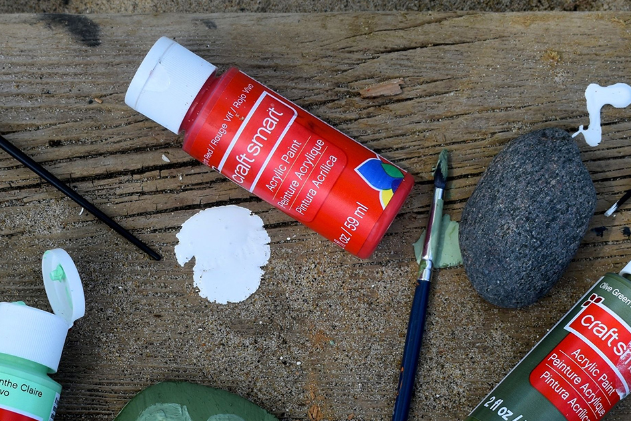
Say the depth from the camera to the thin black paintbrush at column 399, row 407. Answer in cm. 35.2 cm or so.
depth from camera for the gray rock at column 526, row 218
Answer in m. The gray rock at column 526, row 218 sits about 0.332 m away.
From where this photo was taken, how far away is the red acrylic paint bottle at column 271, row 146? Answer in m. Maybe 0.337 m.
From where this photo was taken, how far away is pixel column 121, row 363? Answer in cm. 35.9 cm.
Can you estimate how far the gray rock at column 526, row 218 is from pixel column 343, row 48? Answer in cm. Looks like 9.8 cm.
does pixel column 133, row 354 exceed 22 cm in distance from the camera yes
